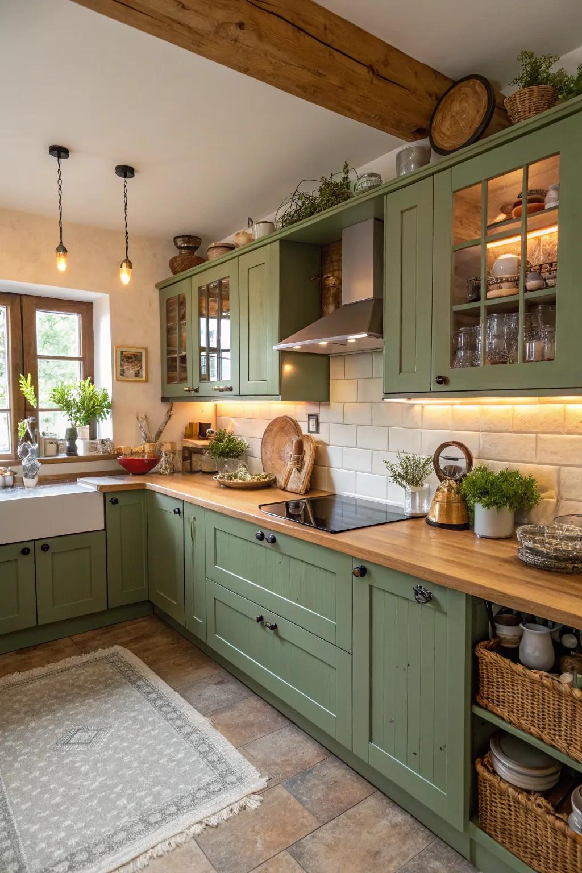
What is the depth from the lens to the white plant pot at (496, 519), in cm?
188.7
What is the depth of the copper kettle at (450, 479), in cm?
204.3
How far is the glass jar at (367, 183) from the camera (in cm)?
225.2
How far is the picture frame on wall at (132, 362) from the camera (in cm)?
384.8
